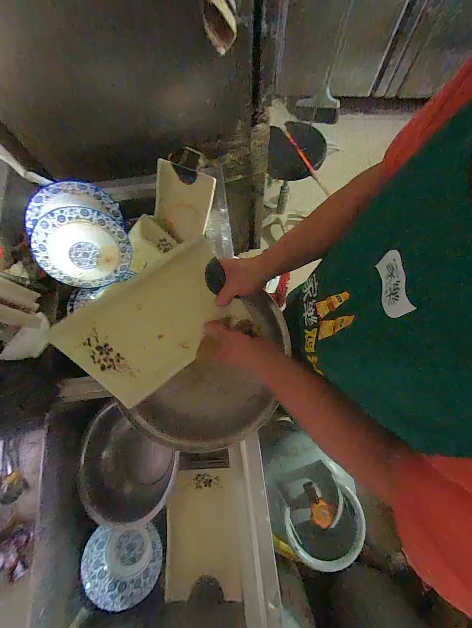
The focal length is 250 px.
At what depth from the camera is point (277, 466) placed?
73.4 cm

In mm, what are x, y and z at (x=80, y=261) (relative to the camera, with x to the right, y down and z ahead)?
(-442, -151, 709)

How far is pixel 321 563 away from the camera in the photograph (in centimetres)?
55.0

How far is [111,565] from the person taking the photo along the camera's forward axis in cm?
63.7

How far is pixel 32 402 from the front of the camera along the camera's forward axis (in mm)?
592

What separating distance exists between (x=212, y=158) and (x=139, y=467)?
38.16 inches

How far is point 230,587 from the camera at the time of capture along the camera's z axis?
59.7 centimetres

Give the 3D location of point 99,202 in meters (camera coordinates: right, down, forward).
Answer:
(-0.381, -0.311, 0.692)

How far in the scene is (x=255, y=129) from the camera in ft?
2.521

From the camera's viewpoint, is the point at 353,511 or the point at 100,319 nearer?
the point at 100,319

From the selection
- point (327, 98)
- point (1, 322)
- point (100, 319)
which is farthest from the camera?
point (327, 98)

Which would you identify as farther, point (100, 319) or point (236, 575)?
point (236, 575)

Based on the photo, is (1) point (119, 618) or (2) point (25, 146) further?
(2) point (25, 146)

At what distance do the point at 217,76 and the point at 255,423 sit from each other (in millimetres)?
825

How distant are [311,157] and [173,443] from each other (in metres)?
1.294

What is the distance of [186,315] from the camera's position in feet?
1.486

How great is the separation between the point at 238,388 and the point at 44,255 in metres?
0.591

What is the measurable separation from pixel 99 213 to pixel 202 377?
1.822 feet

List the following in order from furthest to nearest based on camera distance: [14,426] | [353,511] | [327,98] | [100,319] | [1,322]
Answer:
[327,98], [353,511], [14,426], [1,322], [100,319]

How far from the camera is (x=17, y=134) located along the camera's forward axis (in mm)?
718

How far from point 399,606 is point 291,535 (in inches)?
27.14

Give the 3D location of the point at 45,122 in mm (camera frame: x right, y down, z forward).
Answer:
(-536, -540, 698)

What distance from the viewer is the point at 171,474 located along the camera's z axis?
677 millimetres
